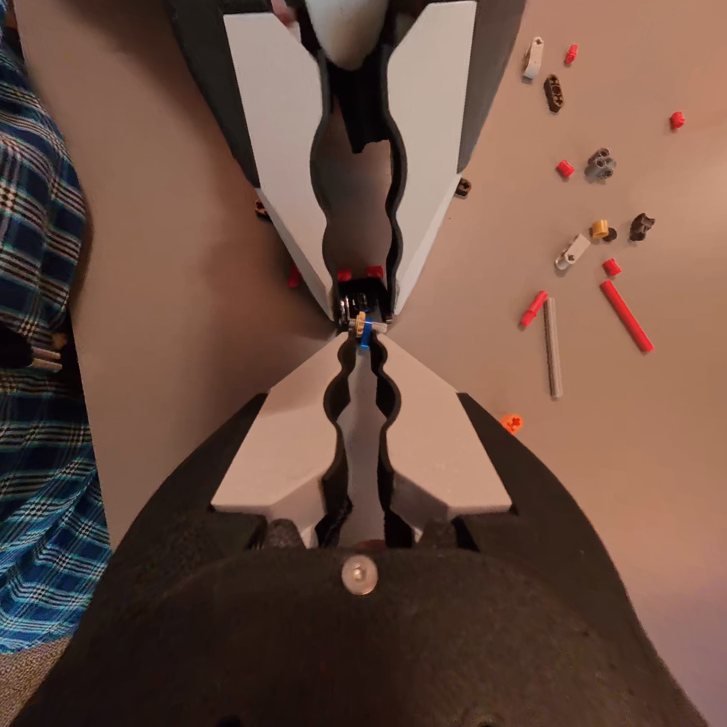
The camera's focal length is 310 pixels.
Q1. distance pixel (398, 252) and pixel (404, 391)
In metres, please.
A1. 0.059 m.

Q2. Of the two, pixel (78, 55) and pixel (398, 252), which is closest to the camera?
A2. Pixel (398, 252).

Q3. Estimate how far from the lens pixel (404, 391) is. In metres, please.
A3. 0.096 m.

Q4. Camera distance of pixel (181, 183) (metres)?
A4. 0.152 m.

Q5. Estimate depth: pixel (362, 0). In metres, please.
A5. 0.092 m.

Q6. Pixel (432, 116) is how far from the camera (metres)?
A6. 0.095 m.

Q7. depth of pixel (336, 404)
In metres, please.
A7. 0.105 m.

